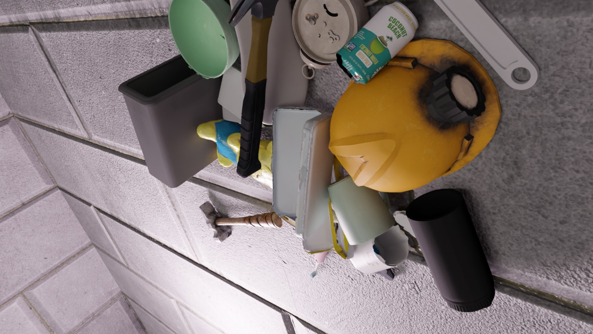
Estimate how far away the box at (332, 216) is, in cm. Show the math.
Endpoints: (342, 167), (316, 258)
Actual size ≈ 17.6 cm
Size in pixels = √((342 − 316)² + (258 − 167)²) = 95 px
Focal length ≈ 430 px
Distance from the camera = focal length × actual size / size in pixels = 430 × 17.6 / 95 = 79.7 cm
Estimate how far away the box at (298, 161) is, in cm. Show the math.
Endpoints: (306, 108), (302, 236)
Actual size ≈ 21.6 cm
Size in pixels = √((306 − 302)² + (236 − 108)²) = 128 px
Distance from the camera = focal length × actual size / size in pixels = 430 × 21.6 / 128 = 72.6 cm
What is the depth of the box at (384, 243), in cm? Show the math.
Endpoints: (357, 270), (411, 227)
Actual size ≈ 12.2 cm
Size in pixels = √((411 − 357)² + (270 − 227)²) = 69 px
Distance from the camera = focal length × actual size / size in pixels = 430 × 12.2 / 69 = 76.0 cm
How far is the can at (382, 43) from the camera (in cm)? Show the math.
Endpoints: (346, 74), (410, 10)
Actual size ≈ 11.4 cm
Size in pixels = √((410 − 346)² + (74 − 10)²) = 91 px
Distance from the camera = focal length × actual size / size in pixels = 430 × 11.4 / 91 = 53.9 cm
